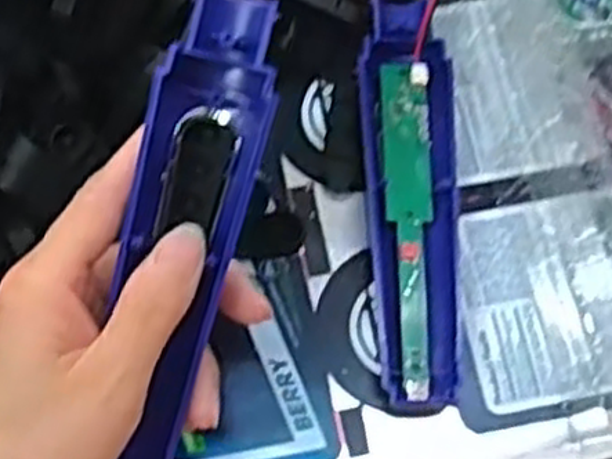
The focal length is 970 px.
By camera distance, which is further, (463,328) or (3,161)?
(463,328)

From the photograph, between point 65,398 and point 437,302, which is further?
point 437,302

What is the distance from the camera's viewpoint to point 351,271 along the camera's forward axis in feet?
1.326

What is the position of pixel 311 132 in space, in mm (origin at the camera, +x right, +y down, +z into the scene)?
(2, -42, 418)

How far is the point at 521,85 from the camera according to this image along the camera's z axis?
41.8 cm

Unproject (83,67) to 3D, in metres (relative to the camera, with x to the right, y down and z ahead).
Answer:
(-0.087, -0.064, 0.377)

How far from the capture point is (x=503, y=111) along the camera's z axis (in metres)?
0.421

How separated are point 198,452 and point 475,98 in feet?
0.627

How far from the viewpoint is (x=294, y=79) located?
424mm

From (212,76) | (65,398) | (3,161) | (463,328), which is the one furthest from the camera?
(463,328)

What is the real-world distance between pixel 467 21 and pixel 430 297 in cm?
12.3

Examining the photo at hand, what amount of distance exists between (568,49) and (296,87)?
0.379ft

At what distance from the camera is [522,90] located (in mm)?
418

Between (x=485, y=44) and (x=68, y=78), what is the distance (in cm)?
17.8

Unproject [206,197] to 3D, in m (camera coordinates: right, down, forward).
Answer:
(-0.034, -0.011, 0.333)

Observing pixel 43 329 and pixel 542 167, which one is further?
pixel 542 167

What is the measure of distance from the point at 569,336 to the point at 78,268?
8.00 inches

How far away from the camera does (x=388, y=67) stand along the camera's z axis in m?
0.413

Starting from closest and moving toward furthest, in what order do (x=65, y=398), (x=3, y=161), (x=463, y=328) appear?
(x=65, y=398) → (x=3, y=161) → (x=463, y=328)

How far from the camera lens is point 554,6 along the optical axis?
1.353ft

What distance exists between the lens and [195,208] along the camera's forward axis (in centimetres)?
33.3

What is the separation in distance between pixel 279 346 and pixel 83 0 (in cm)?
15.8

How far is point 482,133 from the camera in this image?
0.423 metres
